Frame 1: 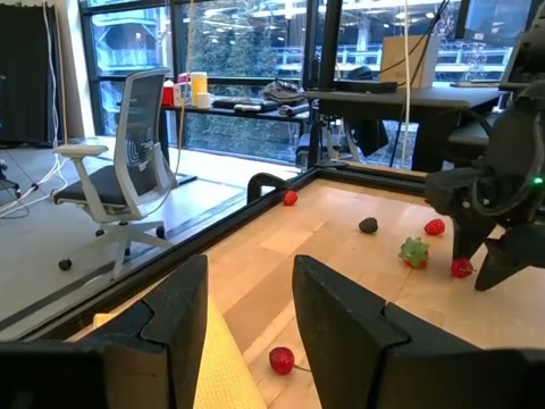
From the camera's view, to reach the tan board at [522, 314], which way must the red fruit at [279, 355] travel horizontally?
Right.
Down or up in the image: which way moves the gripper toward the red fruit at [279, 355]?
Down.
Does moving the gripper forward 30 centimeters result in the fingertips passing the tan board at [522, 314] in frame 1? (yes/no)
Yes.
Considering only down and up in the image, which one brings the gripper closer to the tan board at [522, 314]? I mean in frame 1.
Down.
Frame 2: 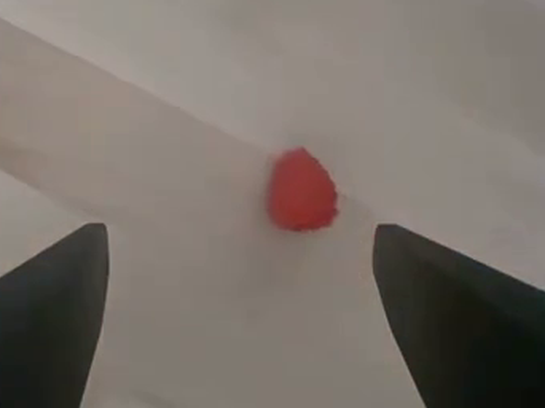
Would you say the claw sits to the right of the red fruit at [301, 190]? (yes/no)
No.
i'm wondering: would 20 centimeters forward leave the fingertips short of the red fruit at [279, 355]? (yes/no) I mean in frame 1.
No.
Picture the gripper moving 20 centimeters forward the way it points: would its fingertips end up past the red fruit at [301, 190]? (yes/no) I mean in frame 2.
Yes.
